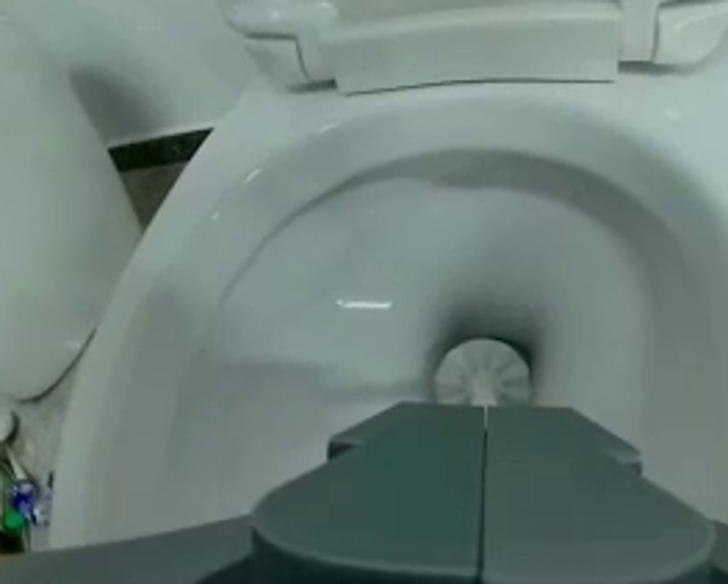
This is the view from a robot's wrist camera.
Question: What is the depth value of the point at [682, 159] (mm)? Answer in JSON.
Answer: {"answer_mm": 153}

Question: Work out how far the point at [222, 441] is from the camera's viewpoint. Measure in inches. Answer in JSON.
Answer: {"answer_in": 9.3}

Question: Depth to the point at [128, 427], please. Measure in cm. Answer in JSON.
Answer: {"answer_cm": 19.8}

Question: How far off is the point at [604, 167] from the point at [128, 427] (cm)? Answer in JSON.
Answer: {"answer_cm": 28.2}

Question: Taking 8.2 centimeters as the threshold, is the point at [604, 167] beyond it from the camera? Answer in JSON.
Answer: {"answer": true}

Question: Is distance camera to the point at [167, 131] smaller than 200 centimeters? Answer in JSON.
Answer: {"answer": true}

